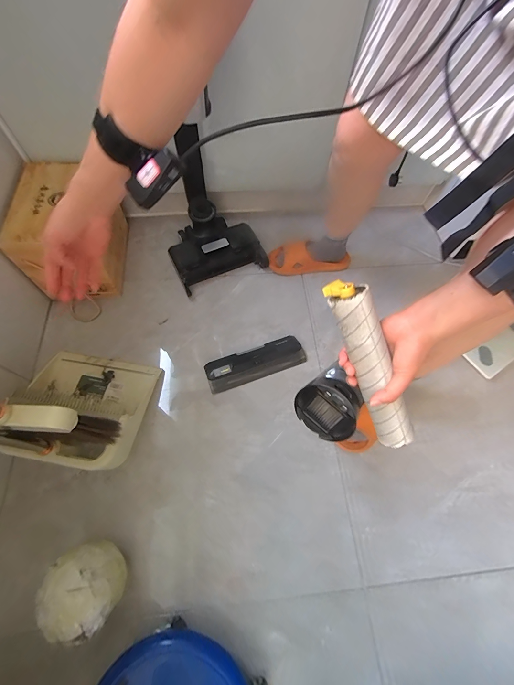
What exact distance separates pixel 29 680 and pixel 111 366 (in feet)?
1.86

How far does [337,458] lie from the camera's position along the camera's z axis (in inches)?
27.10

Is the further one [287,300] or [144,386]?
[287,300]

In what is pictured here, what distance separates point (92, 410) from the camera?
2.294 feet

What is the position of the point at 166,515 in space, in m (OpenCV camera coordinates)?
(-0.187, 0.358, 0.619)

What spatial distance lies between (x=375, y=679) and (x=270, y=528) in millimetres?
319

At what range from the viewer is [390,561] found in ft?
1.98

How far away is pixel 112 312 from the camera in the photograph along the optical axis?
81.4 centimetres

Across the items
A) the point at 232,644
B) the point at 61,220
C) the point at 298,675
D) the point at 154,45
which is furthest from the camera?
the point at 298,675

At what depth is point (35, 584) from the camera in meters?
0.54

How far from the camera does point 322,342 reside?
81.0 cm

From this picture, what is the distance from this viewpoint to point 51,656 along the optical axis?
51.9cm

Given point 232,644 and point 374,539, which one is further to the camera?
point 374,539

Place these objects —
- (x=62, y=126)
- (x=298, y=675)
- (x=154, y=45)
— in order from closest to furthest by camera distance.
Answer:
1. (x=154, y=45)
2. (x=298, y=675)
3. (x=62, y=126)

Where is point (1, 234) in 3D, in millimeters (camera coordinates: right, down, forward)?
(-546, -232, 640)

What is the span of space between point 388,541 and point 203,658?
0.40 metres

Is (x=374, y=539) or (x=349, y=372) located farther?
(x=374, y=539)

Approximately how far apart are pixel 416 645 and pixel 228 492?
48.9 cm

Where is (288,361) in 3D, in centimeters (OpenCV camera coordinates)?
(8.0, 4.8, 76.6)

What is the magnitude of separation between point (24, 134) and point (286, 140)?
0.65 meters

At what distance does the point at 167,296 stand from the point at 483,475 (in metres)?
0.89

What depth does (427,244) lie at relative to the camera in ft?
3.02

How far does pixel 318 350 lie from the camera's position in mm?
800
